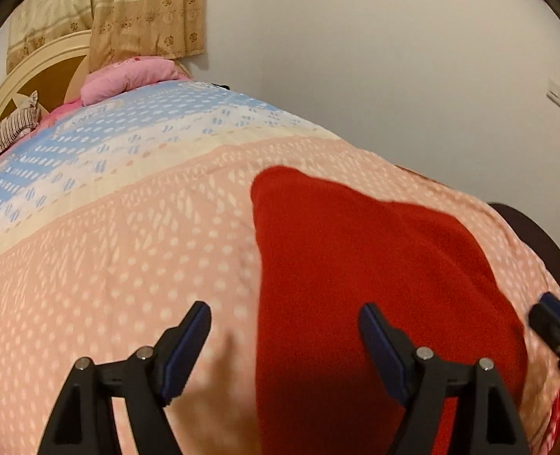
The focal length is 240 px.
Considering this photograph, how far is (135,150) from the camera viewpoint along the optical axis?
14.36 inches

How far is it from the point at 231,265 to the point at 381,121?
1.26 m

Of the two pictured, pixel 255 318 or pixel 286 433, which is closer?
pixel 286 433

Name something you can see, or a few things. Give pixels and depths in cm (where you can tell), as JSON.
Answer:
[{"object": "striped pillow", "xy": [6, 133]}, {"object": "cream arched headboard", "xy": [38, 64]}, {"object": "beige patterned curtain", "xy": [142, 18]}, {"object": "pink pillow", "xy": [131, 77], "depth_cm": 83.8}, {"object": "peach polka-dot quilt", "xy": [114, 281], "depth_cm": 17.8}]

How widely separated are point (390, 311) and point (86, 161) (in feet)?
1.76

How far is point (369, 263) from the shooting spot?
15.0 centimetres

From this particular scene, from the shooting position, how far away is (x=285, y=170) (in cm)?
22.5

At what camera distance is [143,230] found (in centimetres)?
23.1

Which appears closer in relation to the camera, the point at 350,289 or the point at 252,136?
the point at 350,289

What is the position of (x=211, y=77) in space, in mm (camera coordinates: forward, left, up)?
(1584, 545, 1214)

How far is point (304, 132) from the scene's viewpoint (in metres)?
0.50

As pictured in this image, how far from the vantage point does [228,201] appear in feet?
0.88

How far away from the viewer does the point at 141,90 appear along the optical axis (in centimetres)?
82.1

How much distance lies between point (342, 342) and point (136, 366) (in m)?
0.10

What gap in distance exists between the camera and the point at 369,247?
0.16 m

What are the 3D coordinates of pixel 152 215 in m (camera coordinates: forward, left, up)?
(0.249, 0.148, 0.016)

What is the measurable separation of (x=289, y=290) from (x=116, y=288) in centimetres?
16.1

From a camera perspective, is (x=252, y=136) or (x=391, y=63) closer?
(x=252, y=136)
